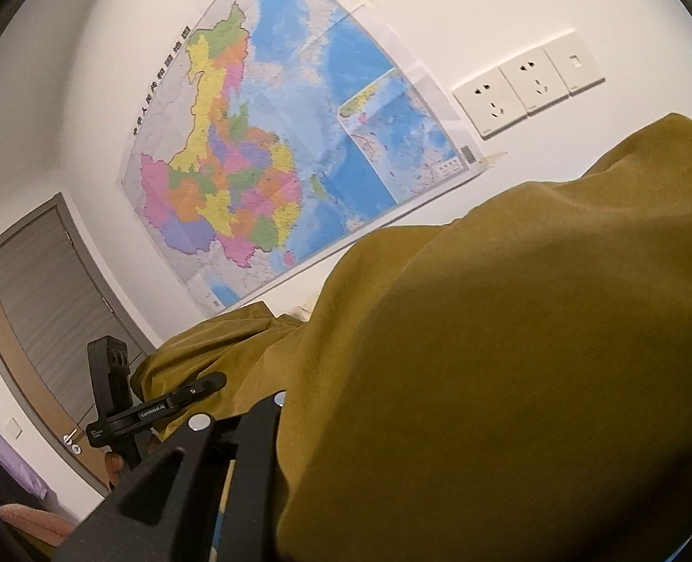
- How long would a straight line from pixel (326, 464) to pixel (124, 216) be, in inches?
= 43.7
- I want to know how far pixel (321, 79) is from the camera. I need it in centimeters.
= 36.1
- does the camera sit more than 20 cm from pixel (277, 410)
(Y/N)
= N
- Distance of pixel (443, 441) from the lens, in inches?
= 2.0
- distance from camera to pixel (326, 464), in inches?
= 2.2
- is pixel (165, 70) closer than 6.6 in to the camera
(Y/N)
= N
